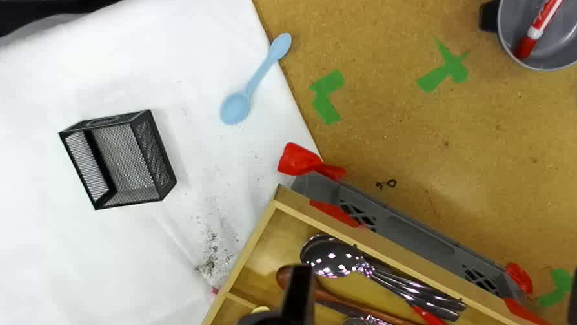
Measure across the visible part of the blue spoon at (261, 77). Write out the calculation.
True size ≈ 14.6 cm
Opposite edges: (223, 123), (291, 41)
Apparent size = sqrt((291 - 223)^2 + (123 - 41)^2) = 107 px
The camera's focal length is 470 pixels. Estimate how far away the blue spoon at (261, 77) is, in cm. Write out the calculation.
Distance = focal length * true size / apparent size = 470 * 14.6 / 107 = 64.1 cm
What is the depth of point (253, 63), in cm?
61.5
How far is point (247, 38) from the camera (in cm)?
60.0
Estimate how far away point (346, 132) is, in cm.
65.7
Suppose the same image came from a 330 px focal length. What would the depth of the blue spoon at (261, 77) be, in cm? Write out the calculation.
Distance = focal length * true size / apparent size = 330 * 14.6 / 107 = 45.0 cm
